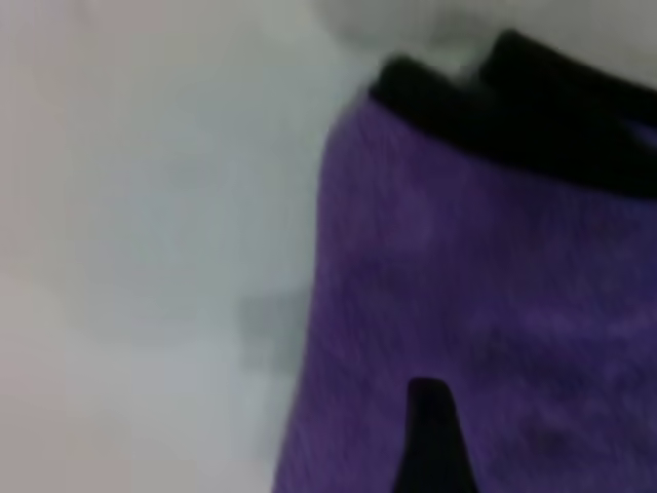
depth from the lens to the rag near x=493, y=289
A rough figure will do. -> Its depth is about 15 cm.
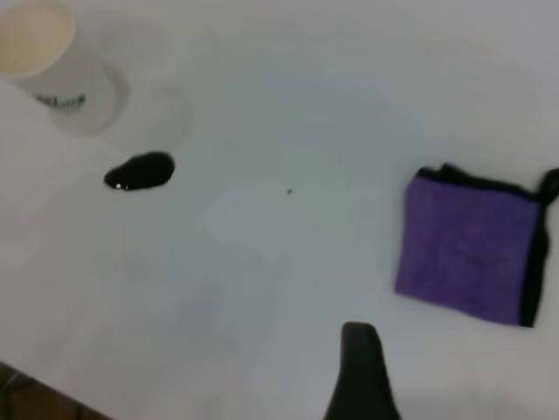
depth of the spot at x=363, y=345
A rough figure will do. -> Its depth is about 11 cm.
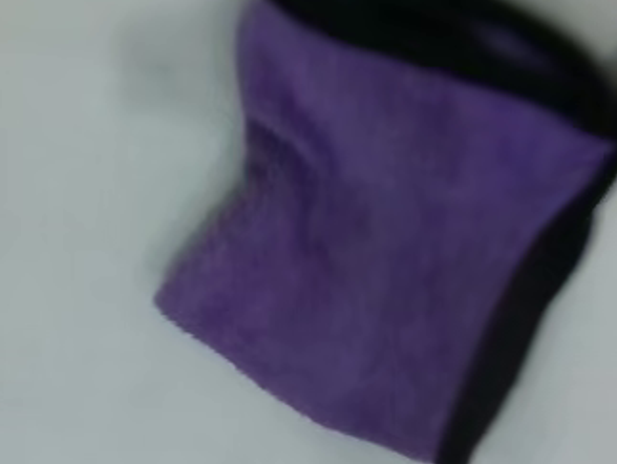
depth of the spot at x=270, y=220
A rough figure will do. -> Its depth is about 34 cm.
